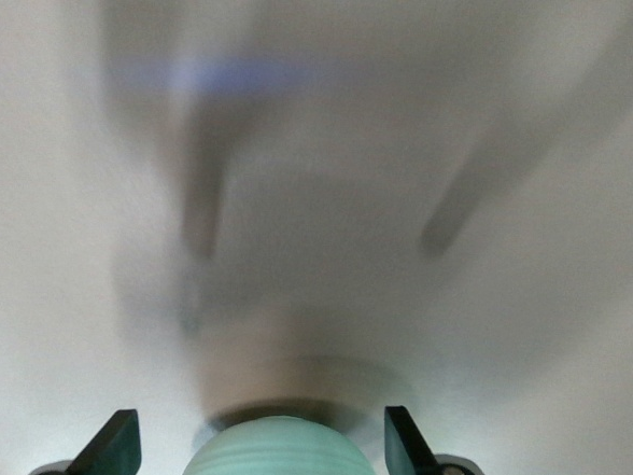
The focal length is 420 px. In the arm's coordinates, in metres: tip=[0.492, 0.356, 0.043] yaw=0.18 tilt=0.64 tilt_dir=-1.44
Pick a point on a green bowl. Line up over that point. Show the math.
Green bowl: pixel (279, 458)
Going straight down, the gripper lands at: (270, 318)
Offset right in the picture ≈ 0.007 m
Offset up in the picture ≈ -0.026 m
Picture right, in the arm's axes = (cos(yaw), sin(yaw)) = (cos(0.18), sin(0.18)) = (0.984, 0.179)
Picture up, in the arm's axes = (-sin(yaw), cos(yaw)) = (-0.179, 0.984)
Move = offset right · picture right + offset up · picture up = 0.007 · (0.984, 0.179) + (-0.026) · (-0.179, 0.984) = (0.012, -0.024) m
New position = tip + move = (0.492, 0.356) + (0.012, -0.024) = (0.504, 0.332) m
Length of the move = √(0.012² + (-0.024)²) = 0.027 m
Already lined up (within 0.02 m)? 0.027 ≥ 0.02, so no
